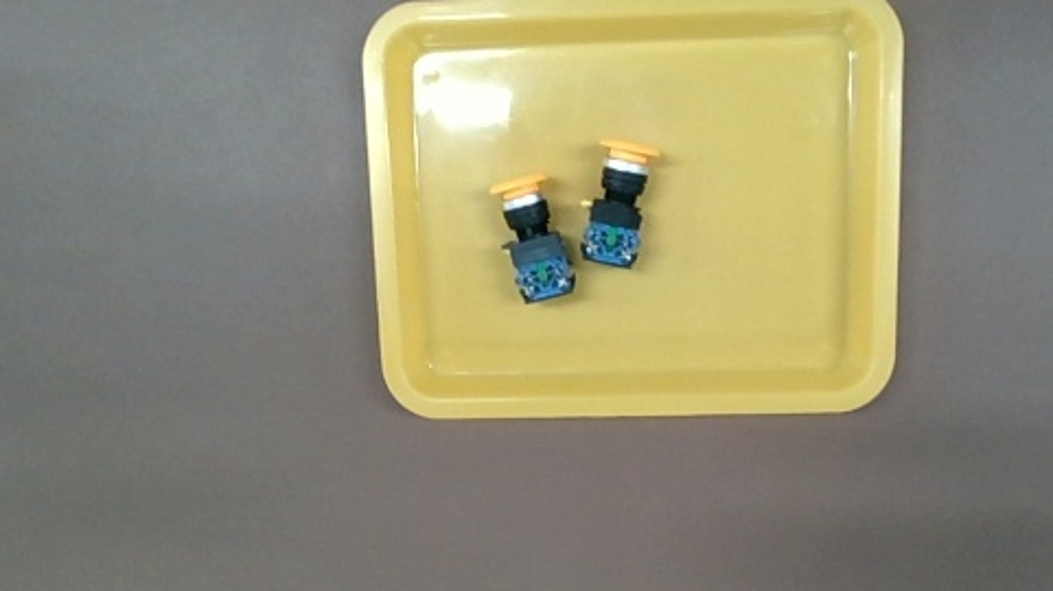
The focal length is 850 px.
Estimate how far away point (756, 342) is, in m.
0.57
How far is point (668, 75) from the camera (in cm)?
54.9
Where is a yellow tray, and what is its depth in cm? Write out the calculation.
Location: (758, 300)
Edge pixels: (373, 206), (898, 197)
Span in the image = √((898 − 373)² + (206 − 197)²) = 525 px
Physical span ≈ 33.6 cm
Depth = focal length × physical span ÷ span in the image = 850 × 33.6 ÷ 525 = 54.4 cm
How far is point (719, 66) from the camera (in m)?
0.55
